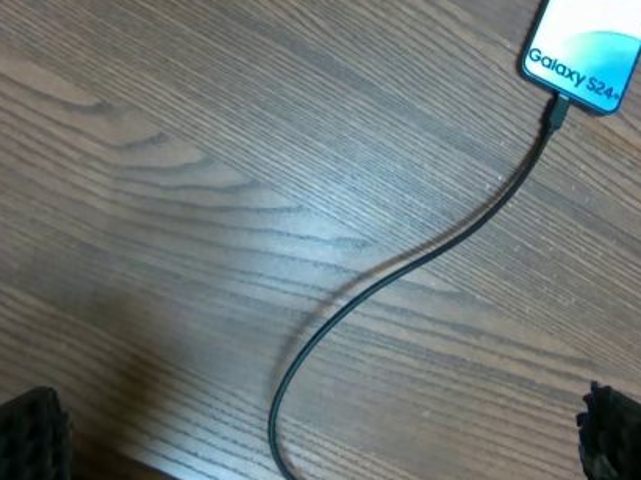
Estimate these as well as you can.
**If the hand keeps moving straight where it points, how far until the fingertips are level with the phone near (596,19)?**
about 0.296 m

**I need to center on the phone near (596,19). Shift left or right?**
right

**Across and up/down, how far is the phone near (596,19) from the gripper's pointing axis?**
0.191 m right, 0.056 m up

